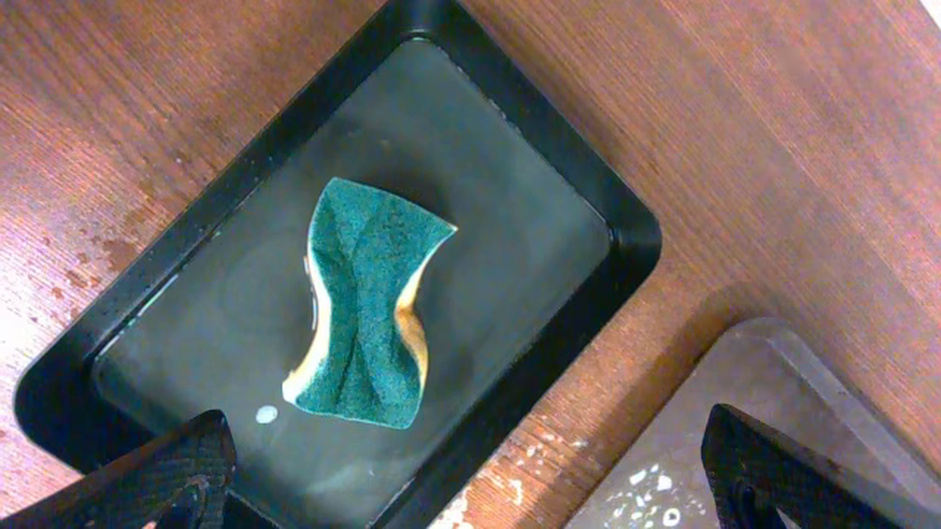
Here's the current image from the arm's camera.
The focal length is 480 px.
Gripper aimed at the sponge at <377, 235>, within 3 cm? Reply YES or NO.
NO
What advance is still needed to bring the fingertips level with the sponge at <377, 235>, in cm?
14.5 cm in the pointing direction.
